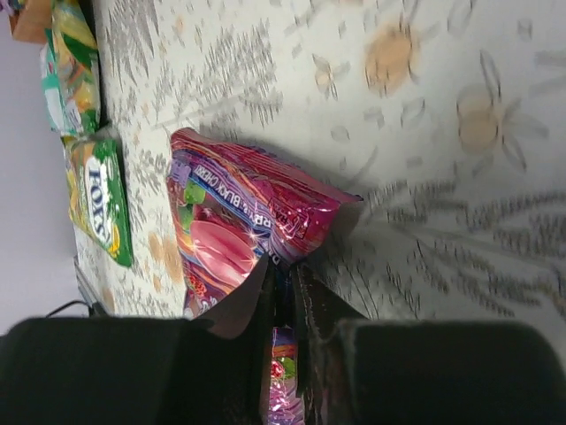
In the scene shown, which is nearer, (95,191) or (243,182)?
(243,182)

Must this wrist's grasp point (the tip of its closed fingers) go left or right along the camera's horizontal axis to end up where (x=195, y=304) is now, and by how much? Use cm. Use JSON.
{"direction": "left", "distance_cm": 5.1}

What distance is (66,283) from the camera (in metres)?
0.752

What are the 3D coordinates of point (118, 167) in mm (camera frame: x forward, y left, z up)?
(354, 173, 50)

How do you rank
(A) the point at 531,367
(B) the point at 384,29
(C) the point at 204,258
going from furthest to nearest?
(C) the point at 204,258 > (B) the point at 384,29 > (A) the point at 531,367

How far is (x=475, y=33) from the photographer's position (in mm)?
93

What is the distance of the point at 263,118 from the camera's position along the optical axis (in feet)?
0.557

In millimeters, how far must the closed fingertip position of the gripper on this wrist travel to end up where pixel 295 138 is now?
54

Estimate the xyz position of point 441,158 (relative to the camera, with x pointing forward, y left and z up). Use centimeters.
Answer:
(10.5, -4.8, 1.8)

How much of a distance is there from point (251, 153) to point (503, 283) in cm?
10.9

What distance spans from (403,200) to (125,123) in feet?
1.002

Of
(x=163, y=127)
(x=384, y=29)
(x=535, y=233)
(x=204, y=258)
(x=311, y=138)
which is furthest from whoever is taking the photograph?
(x=163, y=127)

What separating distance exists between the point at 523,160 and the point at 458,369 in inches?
3.12

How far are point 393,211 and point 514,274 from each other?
0.041m

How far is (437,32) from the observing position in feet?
0.331

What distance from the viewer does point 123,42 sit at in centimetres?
30.7

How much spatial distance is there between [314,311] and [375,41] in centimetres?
9.2

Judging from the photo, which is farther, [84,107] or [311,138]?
[84,107]

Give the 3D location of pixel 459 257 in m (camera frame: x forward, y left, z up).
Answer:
(0.106, -0.053, -0.012)

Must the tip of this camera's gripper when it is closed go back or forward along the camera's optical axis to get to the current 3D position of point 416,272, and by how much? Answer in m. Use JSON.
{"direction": "back", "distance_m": 0.032}

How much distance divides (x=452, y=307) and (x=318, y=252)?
2.35 inches

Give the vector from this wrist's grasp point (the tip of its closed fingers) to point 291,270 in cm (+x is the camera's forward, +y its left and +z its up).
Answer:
(-2.6, -0.3, -0.1)

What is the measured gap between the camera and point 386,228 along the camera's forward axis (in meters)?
0.124

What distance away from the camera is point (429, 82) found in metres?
0.105

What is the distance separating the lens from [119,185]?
0.359m

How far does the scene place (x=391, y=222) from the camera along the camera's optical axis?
0.403 ft

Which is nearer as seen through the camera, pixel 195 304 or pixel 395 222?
pixel 395 222
